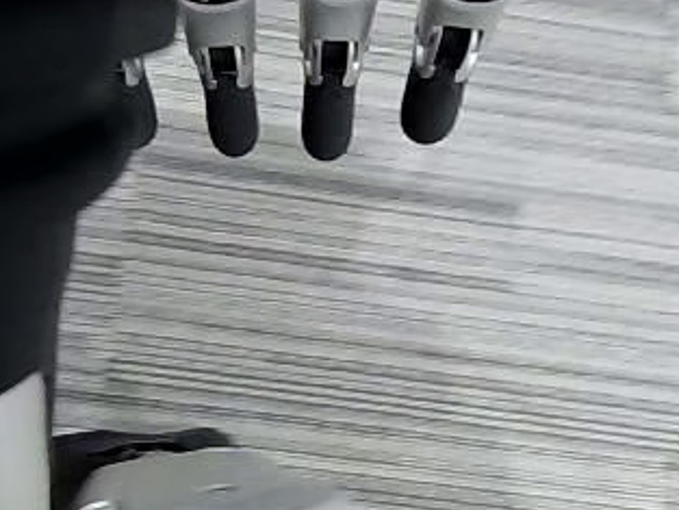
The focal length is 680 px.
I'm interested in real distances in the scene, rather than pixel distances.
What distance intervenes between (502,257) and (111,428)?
343 mm

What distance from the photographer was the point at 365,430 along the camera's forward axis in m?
0.53

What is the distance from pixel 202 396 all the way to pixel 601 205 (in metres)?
0.37

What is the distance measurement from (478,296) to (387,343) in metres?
0.09

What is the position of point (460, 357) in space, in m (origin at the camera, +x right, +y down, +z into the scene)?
(0.096, 0.082, 0.560)

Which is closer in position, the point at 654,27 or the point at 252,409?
the point at 252,409

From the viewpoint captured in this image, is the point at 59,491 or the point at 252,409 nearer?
the point at 59,491

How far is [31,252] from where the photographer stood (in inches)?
2.28

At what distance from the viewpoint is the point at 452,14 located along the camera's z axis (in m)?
0.15

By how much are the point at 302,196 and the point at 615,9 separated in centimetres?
33.2

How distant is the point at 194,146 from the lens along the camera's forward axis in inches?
22.27

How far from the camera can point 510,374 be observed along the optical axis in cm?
56.3

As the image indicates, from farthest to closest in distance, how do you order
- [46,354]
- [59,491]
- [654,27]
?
[654,27], [59,491], [46,354]

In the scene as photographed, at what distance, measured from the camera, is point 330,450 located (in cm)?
52.5

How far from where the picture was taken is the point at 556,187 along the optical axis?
609 millimetres

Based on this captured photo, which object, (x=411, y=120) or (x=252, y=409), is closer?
(x=411, y=120)

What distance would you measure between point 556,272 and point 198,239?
0.30 meters

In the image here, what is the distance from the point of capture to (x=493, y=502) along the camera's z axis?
53.7 cm

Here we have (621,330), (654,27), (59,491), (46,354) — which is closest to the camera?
(46,354)

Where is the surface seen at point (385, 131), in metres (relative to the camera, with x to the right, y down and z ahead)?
(0.036, -0.104, 0.596)

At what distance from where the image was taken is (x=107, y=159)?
0.06 meters

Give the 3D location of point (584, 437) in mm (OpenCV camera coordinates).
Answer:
(193, 146, 561)
